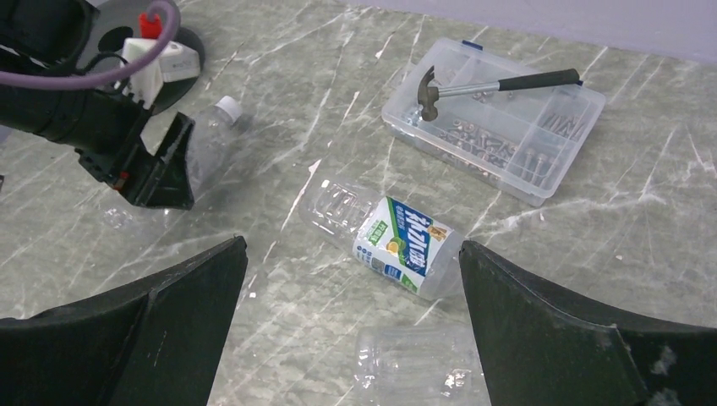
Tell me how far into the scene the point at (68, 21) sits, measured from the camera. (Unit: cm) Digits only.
28
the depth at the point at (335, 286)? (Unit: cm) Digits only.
38
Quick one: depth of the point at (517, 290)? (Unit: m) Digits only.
0.09
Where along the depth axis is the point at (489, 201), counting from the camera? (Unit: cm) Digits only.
39
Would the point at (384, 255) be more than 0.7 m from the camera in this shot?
nope
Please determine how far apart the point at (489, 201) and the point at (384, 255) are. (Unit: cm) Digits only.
14
